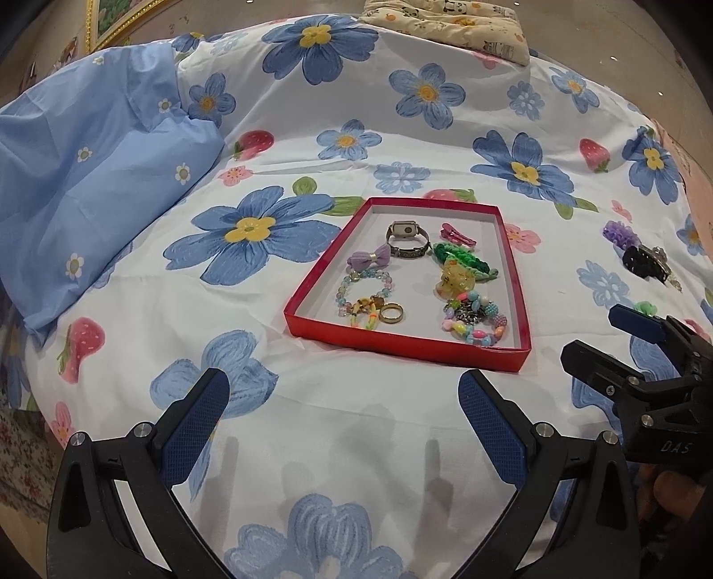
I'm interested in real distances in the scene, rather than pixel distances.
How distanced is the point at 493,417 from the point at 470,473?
0.069 meters

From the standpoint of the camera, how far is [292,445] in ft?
0.434

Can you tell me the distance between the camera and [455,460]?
0.120m

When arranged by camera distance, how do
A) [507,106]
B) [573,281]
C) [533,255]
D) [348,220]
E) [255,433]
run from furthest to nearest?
[507,106] → [348,220] → [533,255] → [573,281] → [255,433]

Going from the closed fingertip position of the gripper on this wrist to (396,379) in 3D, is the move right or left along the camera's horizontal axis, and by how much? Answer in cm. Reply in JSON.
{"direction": "right", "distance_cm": 3.4}

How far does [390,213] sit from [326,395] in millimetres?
340

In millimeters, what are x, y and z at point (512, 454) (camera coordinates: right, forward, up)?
(51, 61, -49)

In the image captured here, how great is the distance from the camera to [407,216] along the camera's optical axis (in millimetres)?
417

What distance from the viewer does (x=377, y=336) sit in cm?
21.1

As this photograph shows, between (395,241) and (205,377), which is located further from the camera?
(395,241)

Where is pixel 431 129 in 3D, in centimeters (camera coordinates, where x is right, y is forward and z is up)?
(20.2, 52.9, 37.7)

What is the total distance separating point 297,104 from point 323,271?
491mm

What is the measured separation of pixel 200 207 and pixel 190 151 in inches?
7.08

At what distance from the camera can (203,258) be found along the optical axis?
0.358 metres

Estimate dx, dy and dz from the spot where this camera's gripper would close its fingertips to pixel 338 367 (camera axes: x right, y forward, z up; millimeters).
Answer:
(-3, 47, -15)

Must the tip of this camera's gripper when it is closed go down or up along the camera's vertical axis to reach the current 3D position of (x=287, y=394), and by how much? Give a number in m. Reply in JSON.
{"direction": "down", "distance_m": 0.027}

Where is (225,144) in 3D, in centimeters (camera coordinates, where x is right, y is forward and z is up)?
(-31.8, 61.2, 39.9)

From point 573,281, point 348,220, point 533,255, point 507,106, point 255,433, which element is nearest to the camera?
point 255,433

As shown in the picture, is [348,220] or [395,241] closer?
[395,241]

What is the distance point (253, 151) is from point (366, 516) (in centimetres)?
72.0

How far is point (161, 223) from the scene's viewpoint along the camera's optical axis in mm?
444

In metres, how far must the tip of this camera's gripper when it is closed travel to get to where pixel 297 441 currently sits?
0.053

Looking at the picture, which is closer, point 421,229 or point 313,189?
point 421,229

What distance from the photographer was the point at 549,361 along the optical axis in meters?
0.182

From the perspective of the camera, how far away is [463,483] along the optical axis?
11.0 cm

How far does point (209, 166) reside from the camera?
58.2cm

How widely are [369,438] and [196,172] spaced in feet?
2.141
